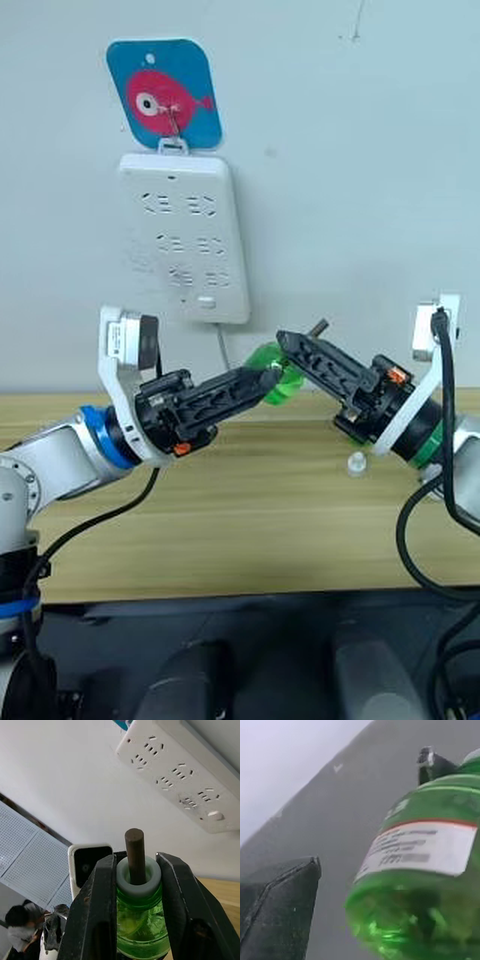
In camera coordinates, point 307,907 has a depth of 0.10 m.
In camera coordinates, point 276,946 has a depth of 0.08 m.
In camera coordinates, point 402,908 has a depth of 0.10 m.
In camera coordinates, point 301,773 has a depth of 0.69 m.
In camera coordinates, point 293,814 has a depth of 0.76 m.
In camera coordinates, point 366,753 has a depth of 0.73 m.
From the lens, point 460,897 is about 0.09 m away.
